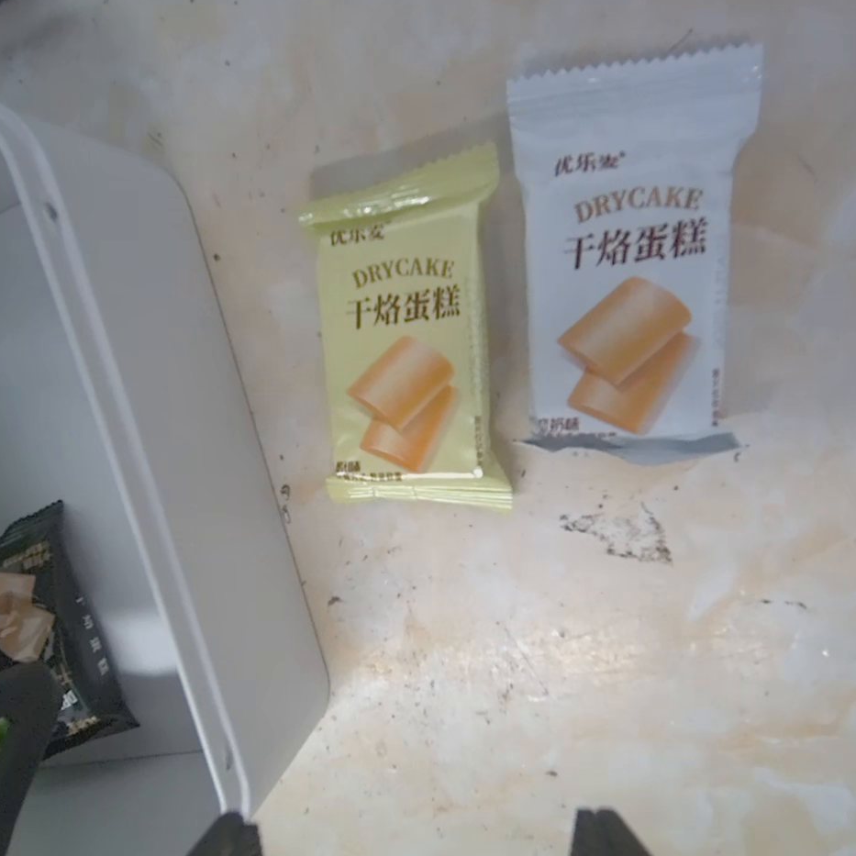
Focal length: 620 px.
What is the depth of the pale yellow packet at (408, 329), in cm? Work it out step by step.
True size ~ 4.4 cm
Opposite edges: (323, 333), (485, 327)
Apparent size = sqrt((485 - 323)**2 + (333 - 327)**2) = 162 px
Distance from the camera = focal length * true size / apparent size = 620 * 4.4 / 162 = 16.8 cm
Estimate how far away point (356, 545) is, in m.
0.19
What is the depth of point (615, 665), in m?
0.18
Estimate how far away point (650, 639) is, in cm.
17.3
